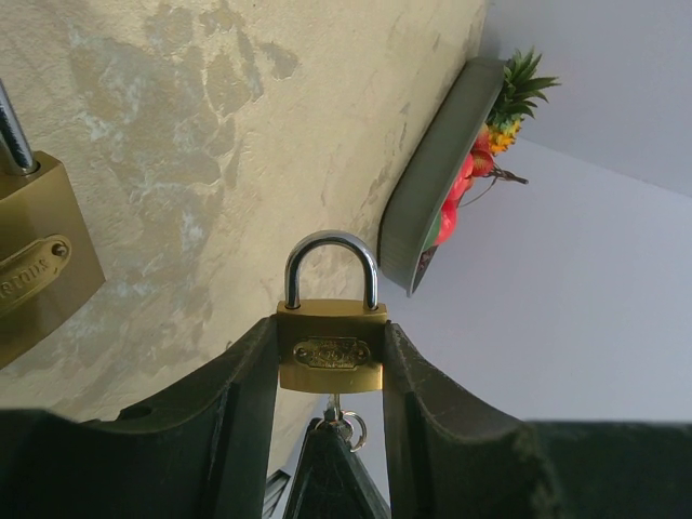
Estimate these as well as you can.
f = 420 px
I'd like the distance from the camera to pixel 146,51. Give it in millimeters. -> It's 127 mm away.
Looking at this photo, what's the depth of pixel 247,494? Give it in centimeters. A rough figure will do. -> It's about 9 cm away.
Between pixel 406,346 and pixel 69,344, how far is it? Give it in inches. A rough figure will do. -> Looks like 5 in.
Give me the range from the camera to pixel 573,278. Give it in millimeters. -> Depth: 724 mm.
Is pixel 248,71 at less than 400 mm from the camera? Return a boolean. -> true
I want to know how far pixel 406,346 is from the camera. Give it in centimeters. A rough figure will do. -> 12 cm from the camera.
